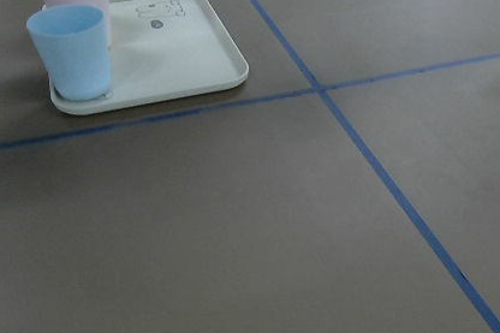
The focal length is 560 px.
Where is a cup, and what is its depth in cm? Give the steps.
Pixel: (76, 59)
Edge pixels: (63, 6), (76, 100)
Apparent span = √((76 − 63)² + (100 − 6)²) = 95 px
Real span ≈ 10.3 cm
Distance from the camera = focal length × real span / apparent span = 560 × 10.3 / 95 = 60.7 cm
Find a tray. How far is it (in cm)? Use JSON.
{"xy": [174, 51], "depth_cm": 71.1}
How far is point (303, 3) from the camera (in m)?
0.843
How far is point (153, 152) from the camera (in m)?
0.557
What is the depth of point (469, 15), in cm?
83.0
